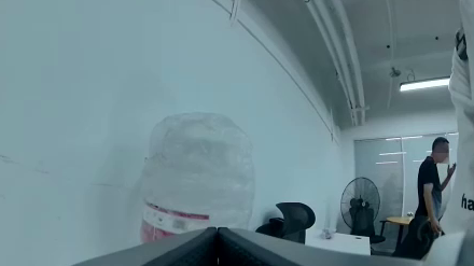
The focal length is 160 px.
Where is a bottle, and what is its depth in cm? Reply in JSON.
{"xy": [197, 179], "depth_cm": 27.7}
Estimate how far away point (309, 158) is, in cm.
141.9
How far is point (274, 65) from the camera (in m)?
1.05
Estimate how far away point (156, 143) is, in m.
0.30
